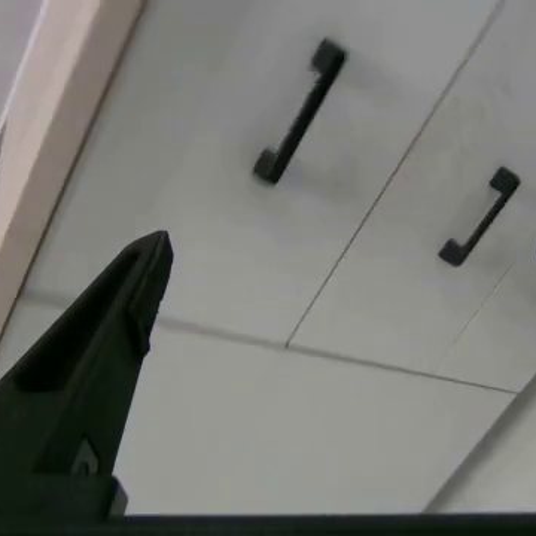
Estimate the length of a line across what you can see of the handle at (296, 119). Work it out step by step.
True size ≈ 9.6 cm
Endpoints: (264, 179), (336, 45)
Size in the image = sqrt((336 - 264)^2 + (179 - 45)^2) = 152 px
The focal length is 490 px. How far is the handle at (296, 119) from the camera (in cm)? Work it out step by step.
Depth = focal length * true size / size in the image = 490 * 9.6 / 152 = 30.9 cm
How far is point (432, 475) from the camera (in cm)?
64.4
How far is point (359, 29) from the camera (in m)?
0.321
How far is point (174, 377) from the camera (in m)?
0.402
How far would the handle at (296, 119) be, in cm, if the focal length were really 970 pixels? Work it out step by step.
Depth = focal length * true size / size in the image = 970 * 9.6 / 152 = 61.3 cm
